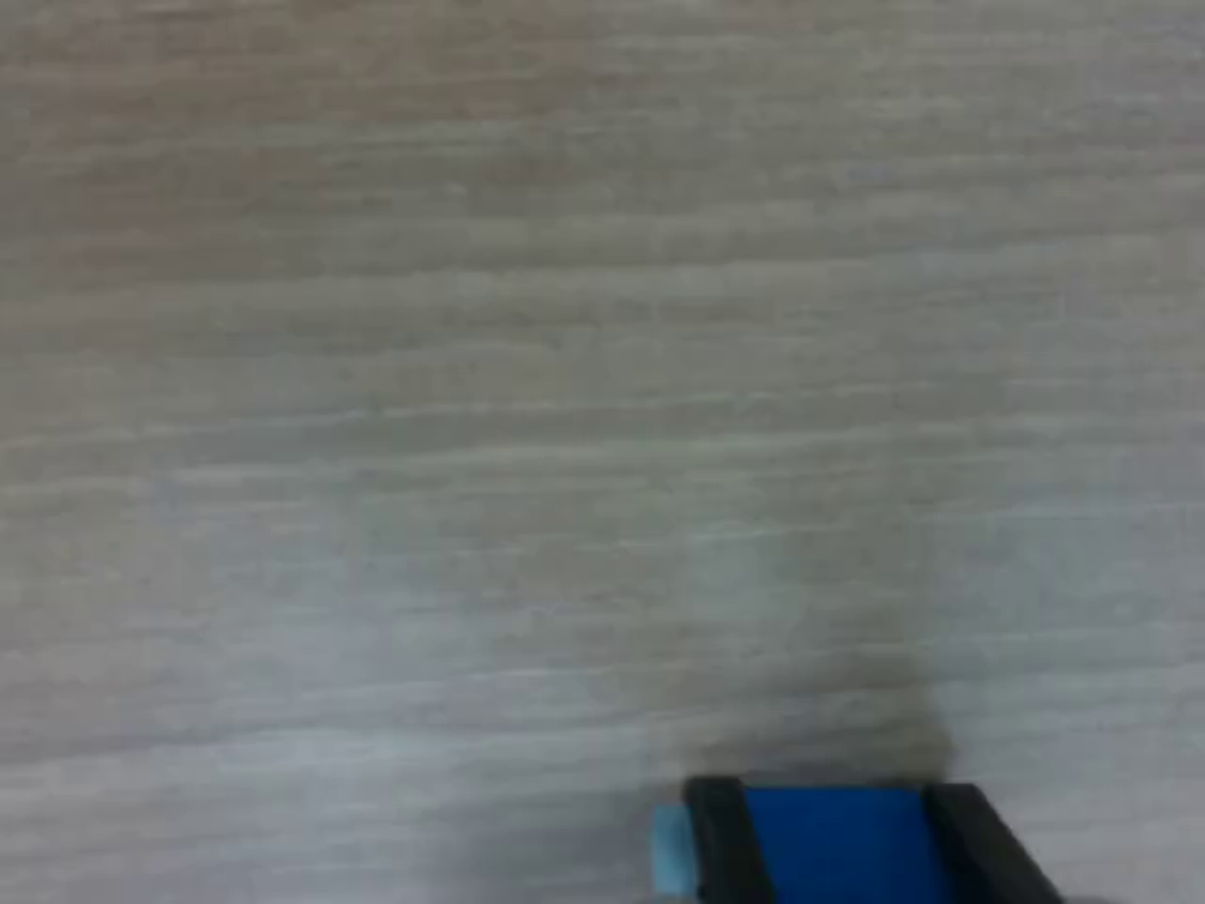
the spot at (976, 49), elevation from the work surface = 0.0 cm
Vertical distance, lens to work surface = 12.1 cm
